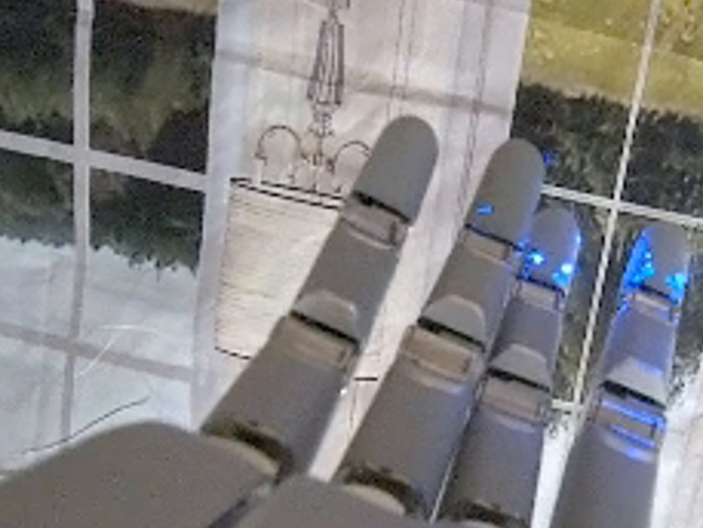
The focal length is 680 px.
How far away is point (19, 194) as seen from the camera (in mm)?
555

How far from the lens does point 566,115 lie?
426mm

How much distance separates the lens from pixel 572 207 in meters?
0.43

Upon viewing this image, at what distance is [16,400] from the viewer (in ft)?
1.89

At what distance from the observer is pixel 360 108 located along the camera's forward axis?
46.7 cm

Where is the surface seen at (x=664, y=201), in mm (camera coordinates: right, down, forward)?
(200, -40, 411)

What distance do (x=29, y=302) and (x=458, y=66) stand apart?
1.122 ft

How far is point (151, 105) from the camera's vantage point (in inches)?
20.25

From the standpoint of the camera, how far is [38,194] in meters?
0.55

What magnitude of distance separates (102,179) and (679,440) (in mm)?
425

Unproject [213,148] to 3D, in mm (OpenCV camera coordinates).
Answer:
(-82, -66, 503)

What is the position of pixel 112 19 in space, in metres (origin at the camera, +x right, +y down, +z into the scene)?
(-0.140, -0.138, 0.515)

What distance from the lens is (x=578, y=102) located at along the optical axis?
0.42m

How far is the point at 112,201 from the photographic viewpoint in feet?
1.75

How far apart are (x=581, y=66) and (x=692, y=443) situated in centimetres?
24.3

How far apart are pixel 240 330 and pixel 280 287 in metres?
0.04

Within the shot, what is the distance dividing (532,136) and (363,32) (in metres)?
0.12
